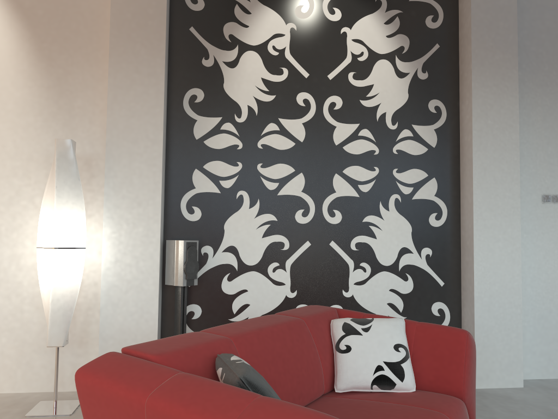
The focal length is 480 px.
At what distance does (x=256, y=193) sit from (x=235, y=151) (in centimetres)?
37

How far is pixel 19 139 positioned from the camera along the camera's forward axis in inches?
141

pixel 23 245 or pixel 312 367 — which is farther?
pixel 23 245

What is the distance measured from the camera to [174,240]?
3.47 metres

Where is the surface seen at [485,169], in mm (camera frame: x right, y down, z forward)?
(1636, -318, 3833)

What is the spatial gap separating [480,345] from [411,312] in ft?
1.85

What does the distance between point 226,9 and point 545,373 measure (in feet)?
13.0

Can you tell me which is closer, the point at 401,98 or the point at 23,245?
the point at 23,245

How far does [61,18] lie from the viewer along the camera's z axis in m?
3.67

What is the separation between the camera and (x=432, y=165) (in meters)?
3.99

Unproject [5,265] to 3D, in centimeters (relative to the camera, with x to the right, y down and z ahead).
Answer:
(-199, 41, 352)

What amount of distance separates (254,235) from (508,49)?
100 inches

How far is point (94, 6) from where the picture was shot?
371 centimetres

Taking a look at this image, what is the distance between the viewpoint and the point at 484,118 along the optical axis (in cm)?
386

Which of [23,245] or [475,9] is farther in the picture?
[475,9]

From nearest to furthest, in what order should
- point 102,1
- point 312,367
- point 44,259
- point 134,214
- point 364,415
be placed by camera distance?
point 364,415 → point 312,367 → point 44,259 → point 134,214 → point 102,1

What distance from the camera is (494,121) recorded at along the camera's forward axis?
3.86m

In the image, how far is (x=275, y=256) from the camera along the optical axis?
3.78m

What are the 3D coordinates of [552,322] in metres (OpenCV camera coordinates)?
(2.29, 0.95, 4.05)

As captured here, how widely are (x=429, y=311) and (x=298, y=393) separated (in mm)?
2068

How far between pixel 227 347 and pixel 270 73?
2.53 metres

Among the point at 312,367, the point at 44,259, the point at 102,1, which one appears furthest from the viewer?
the point at 102,1

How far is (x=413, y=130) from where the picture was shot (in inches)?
157
